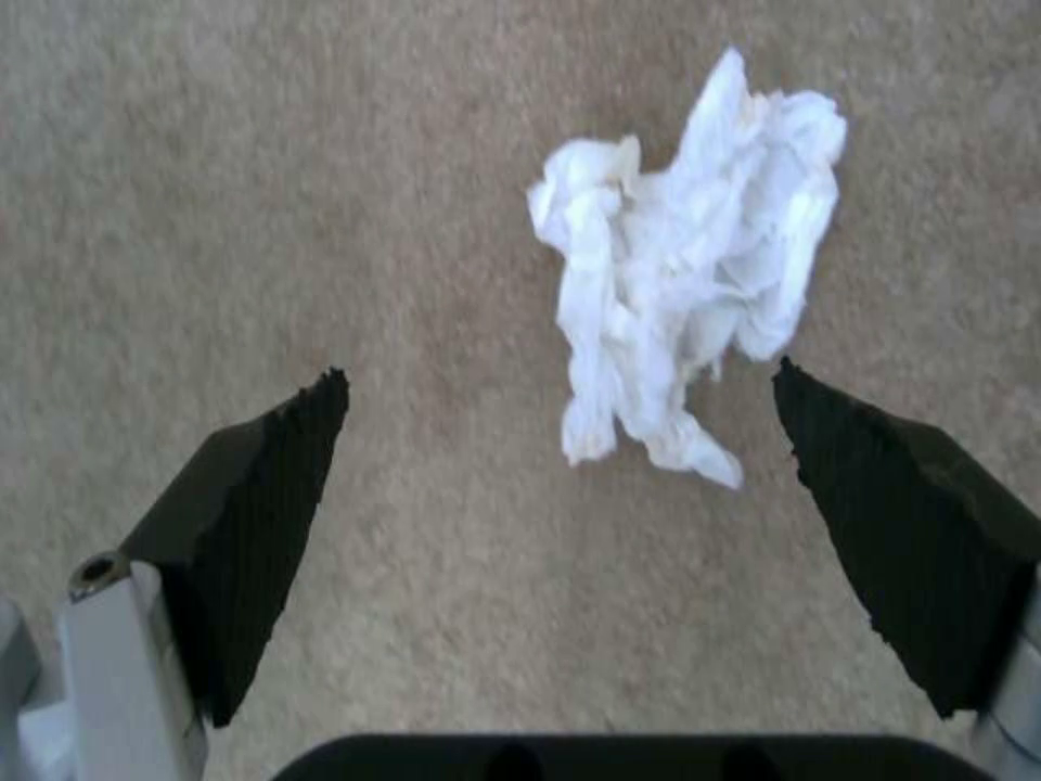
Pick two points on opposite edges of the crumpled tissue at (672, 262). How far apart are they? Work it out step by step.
True size ≈ 8.2 cm
Edges: (529, 217), (804, 304)
Apparent size = √((804 - 529)² + (304 - 217)²) = 288 px
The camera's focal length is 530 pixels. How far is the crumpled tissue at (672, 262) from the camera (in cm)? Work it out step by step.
Depth = focal length × true size / apparent size = 530 × 8.2 / 288 = 15.1 cm
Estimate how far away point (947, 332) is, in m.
0.151
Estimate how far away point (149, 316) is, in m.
0.218
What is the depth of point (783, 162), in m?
0.141
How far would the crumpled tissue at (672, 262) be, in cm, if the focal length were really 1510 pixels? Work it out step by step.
Depth = focal length × true size / apparent size = 1510 × 8.2 / 288 = 43.0 cm
